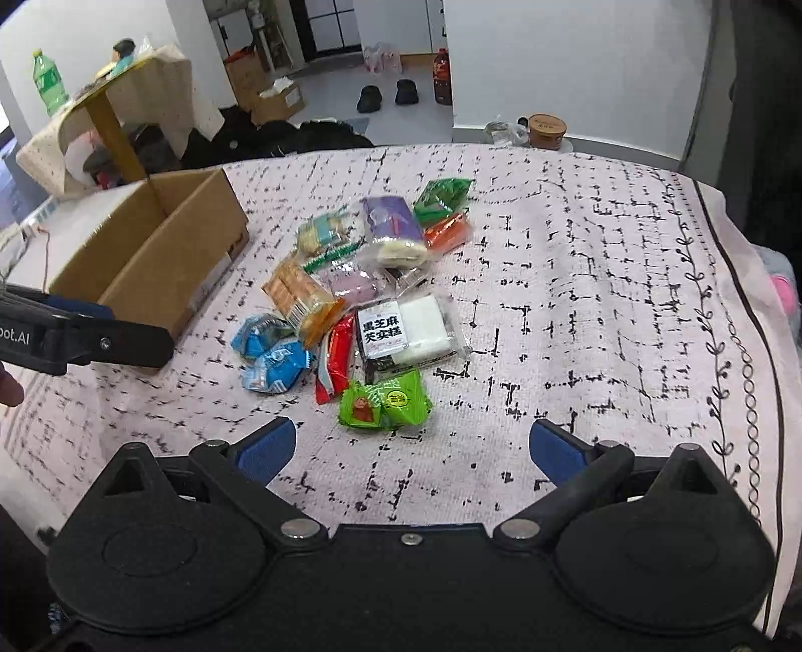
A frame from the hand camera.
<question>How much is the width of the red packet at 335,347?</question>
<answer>23mm</answer>
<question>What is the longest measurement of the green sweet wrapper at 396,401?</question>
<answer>58mm</answer>
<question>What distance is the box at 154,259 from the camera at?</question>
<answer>272mm</answer>
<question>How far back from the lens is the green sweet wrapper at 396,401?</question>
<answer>224mm</answer>
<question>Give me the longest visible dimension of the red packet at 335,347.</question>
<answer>59mm</answer>
